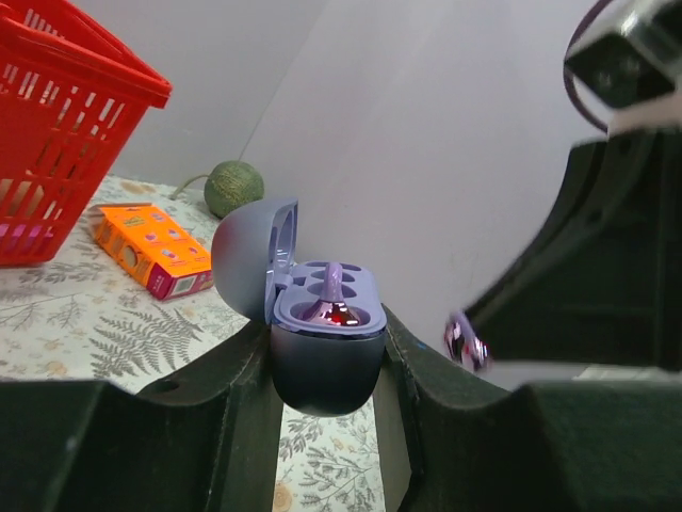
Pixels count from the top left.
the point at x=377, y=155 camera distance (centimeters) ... 84.5
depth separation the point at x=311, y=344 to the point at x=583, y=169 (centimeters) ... 10.9
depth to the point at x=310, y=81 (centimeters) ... 90.6
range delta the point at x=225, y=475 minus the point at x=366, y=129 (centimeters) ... -79.4
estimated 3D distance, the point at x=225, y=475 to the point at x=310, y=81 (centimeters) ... 94.5
